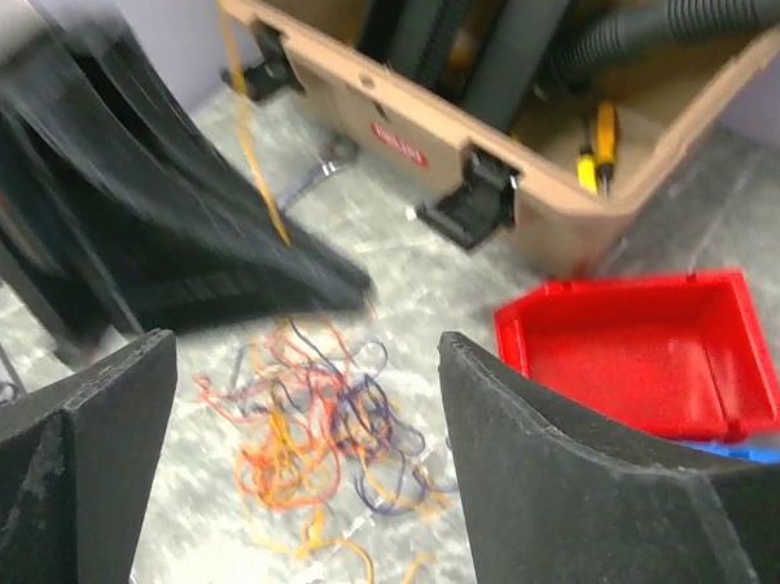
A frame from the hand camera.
Is the black hose @ x=741, y=1 down or up from the glossy red plastic bin @ x=645, y=345 as it appears in the image? -> up
fingertips short of the glossy red plastic bin @ x=645, y=345 after moving the gripper 0.08 meters forward? -> yes
Is the gripper positioned right of where the glossy red plastic bin @ x=645, y=345 is? -> no
